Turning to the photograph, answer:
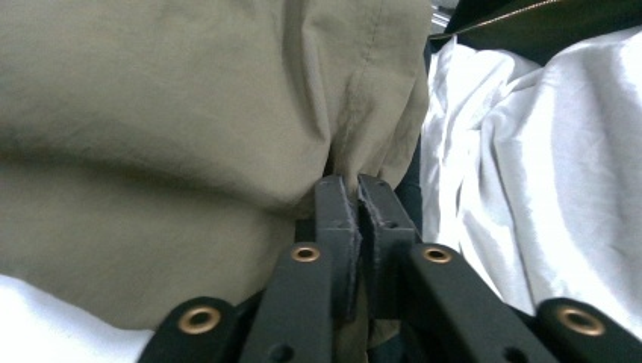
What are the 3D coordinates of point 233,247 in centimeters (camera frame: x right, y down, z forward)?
(-2.8, 2.1, 10.7)

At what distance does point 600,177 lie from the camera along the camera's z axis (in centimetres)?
14.3

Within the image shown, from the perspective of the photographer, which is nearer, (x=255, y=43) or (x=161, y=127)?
(x=161, y=127)

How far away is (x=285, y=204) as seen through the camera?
0.376ft

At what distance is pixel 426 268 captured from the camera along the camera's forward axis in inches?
2.60

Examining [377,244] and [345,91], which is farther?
[345,91]

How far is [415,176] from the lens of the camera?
177 mm

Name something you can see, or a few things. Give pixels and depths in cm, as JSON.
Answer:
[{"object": "garment", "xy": [190, 114], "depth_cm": 10.6}]

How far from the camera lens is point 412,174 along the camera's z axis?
0.177 metres

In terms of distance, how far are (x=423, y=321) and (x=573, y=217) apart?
0.399 ft

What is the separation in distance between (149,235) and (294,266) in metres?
0.057

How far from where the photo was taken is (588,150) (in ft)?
0.495

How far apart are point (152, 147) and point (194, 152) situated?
12mm

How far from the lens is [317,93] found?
0.407 ft

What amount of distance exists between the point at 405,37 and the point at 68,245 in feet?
0.440

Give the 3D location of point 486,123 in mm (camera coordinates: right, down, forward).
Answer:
(99, -35, 197)

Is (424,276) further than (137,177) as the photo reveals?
No

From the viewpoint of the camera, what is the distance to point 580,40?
9.75 inches
